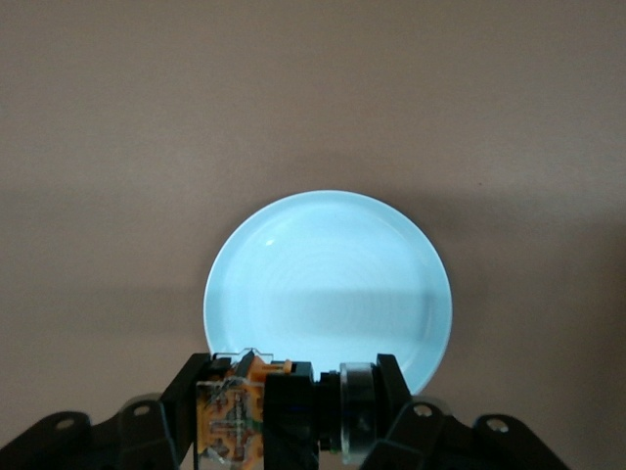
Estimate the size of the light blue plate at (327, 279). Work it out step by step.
Physical size ≈ 17.9 cm
Edges: (216, 258), (451, 307)
Size in the image = √((451 - 216)² + (307 - 258)²) = 240 px
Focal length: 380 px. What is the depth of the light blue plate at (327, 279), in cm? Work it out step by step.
Depth = focal length · physical size / size in the image = 380 · 17.9 / 240 = 28.3 cm
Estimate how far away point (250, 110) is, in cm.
28.4
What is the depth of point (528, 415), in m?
0.318
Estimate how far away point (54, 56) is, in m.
0.278
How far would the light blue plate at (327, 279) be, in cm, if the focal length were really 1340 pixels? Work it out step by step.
Depth = focal length · physical size / size in the image = 1340 · 17.9 / 240 = 99.9 cm
